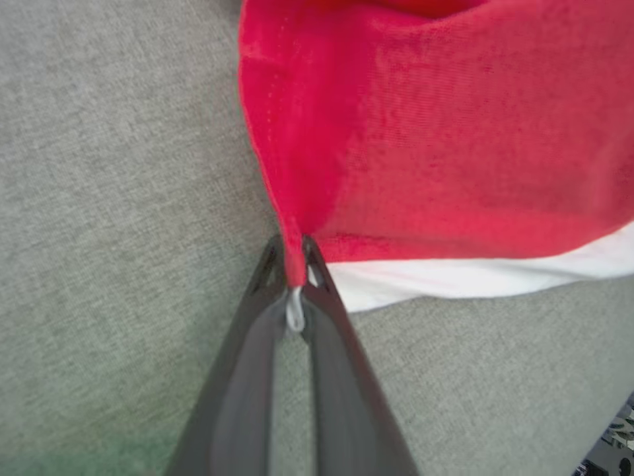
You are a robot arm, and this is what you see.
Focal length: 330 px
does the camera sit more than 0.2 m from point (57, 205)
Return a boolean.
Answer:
false
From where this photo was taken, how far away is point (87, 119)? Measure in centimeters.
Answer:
8.4
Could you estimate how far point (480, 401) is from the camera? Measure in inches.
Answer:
5.0
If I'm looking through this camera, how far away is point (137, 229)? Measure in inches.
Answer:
3.4
